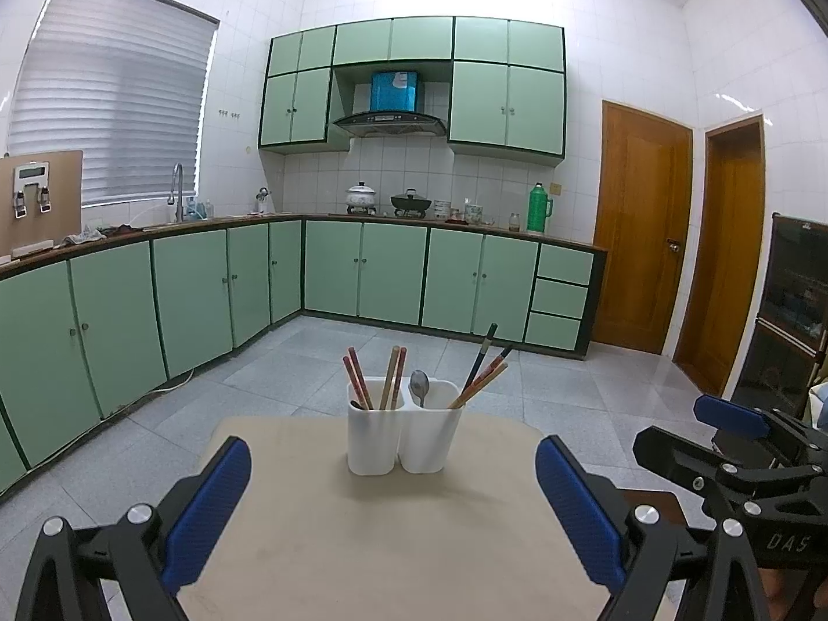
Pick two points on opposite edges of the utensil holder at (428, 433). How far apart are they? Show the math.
Actual size ≈ 13.6 cm
Edges: (418, 472), (440, 380)
Size in the image = √((440 − 418)² + (472 − 380)²) = 95 px
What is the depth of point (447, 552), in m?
0.356
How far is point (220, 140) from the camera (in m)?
2.069
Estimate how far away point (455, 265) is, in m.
2.296
